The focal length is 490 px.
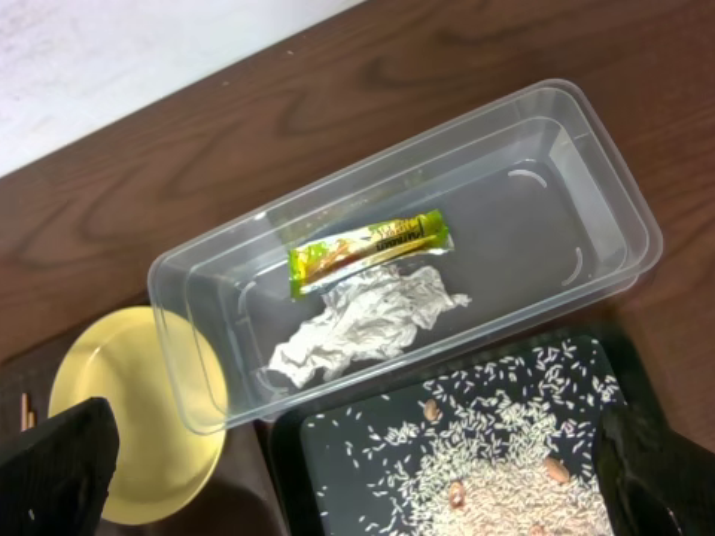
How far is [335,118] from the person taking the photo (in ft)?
1.477

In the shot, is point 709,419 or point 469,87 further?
point 469,87

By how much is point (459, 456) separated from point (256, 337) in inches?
7.64

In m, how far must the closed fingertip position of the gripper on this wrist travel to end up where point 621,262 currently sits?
0.263

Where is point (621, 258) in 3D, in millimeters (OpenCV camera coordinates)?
(163, -6, 299)

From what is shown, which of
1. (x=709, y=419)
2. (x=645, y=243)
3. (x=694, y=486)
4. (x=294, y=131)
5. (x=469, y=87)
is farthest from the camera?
(x=294, y=131)

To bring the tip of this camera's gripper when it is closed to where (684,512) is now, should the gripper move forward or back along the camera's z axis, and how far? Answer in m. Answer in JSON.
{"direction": "back", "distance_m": 0.025}

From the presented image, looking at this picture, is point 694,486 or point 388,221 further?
point 388,221

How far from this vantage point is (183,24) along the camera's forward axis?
42.8cm

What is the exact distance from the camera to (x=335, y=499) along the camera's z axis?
38.7 cm

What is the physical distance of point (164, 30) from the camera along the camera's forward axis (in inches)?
16.78

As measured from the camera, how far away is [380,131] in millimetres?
436

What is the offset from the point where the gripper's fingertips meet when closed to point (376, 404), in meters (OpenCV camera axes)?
(0.017, 0.076, 0.297)

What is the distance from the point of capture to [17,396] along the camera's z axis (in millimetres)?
478

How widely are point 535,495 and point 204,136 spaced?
432 millimetres

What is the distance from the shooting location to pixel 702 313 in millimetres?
347

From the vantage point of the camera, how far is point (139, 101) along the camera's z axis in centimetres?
50.2

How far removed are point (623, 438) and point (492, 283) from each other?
305mm

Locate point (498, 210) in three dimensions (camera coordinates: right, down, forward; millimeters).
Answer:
(113, -46, 390)

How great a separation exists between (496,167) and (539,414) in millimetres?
192

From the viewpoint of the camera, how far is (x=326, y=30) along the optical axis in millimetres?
469

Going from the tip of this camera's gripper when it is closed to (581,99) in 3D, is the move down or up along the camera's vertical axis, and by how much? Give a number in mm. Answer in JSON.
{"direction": "up", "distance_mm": 135}

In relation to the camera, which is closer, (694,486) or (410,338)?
(694,486)

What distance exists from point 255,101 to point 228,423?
1.014 ft

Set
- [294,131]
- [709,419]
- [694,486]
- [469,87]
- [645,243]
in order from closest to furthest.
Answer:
[694,486] → [645,243] → [709,419] → [469,87] → [294,131]

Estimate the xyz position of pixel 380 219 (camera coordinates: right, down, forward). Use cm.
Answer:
(1.9, -4.1, 40.7)

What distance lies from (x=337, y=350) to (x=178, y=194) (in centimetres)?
23.6
